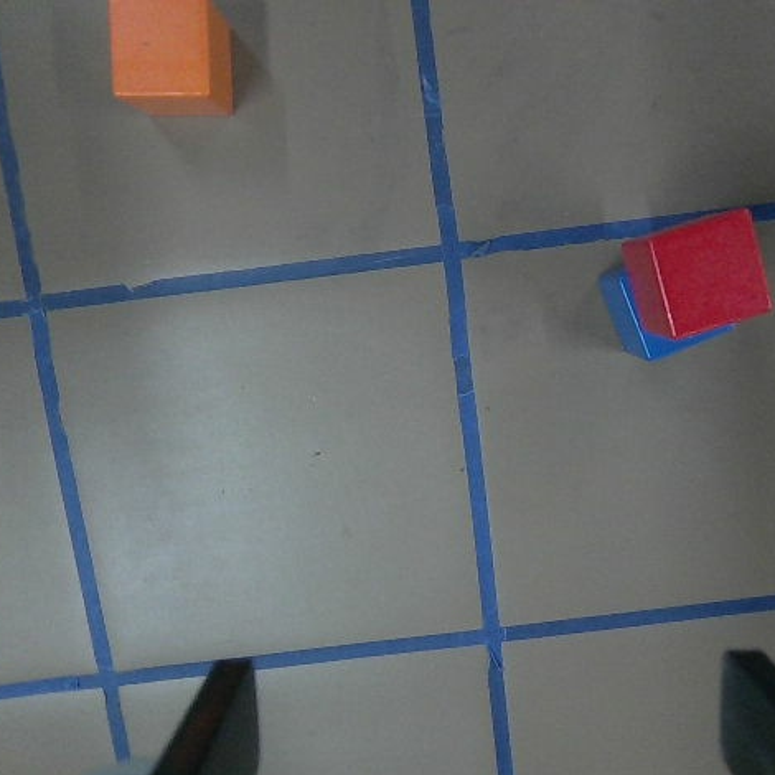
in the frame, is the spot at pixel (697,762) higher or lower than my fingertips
lower
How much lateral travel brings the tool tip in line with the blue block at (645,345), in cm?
10.2 centimeters to the right
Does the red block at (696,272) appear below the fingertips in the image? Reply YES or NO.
NO
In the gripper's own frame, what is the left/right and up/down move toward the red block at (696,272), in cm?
11.1 centimeters to the right, then 9.2 centimeters up
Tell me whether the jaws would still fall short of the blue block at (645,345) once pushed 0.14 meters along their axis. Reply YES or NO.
YES
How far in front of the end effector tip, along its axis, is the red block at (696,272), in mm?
204 millimeters
